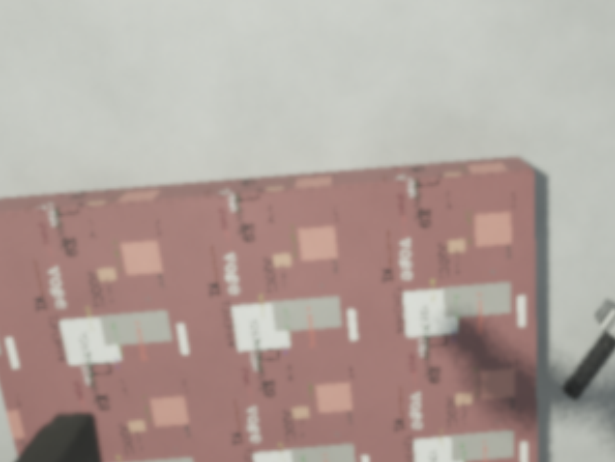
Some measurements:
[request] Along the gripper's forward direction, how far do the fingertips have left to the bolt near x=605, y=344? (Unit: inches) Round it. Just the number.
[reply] 7
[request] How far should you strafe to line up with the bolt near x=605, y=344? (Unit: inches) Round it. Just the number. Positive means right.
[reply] +4
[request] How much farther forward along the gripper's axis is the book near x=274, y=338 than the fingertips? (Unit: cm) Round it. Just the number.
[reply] 16
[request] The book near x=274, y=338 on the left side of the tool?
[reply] yes
